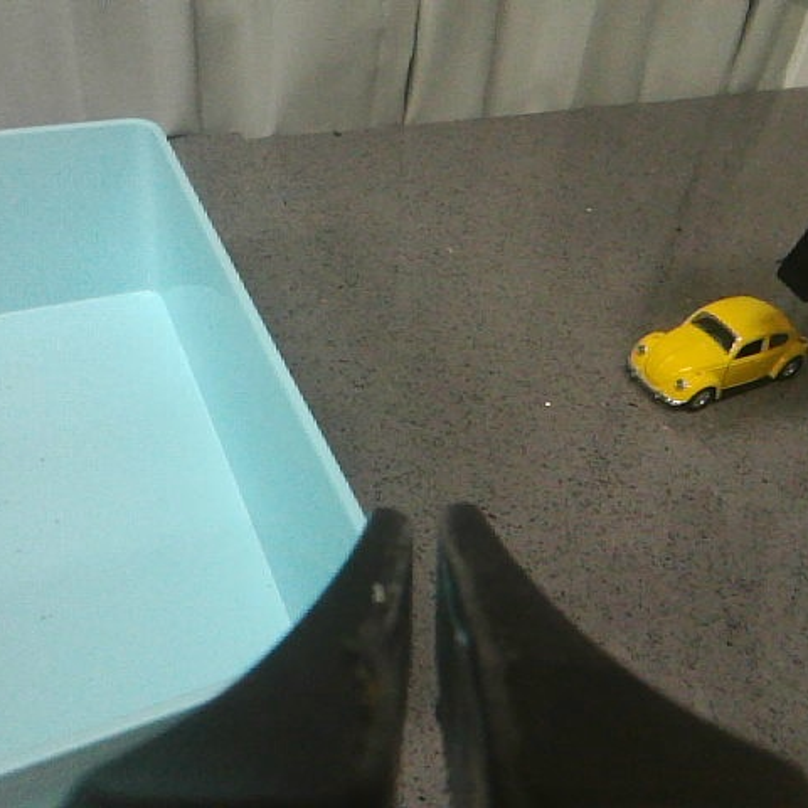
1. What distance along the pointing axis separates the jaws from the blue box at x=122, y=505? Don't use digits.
Twenty-three centimetres.
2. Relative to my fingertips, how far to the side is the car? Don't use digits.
Eighteen centimetres to the right.
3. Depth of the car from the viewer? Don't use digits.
Forty-five centimetres.
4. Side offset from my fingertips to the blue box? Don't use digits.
Thirteen centimetres to the left.
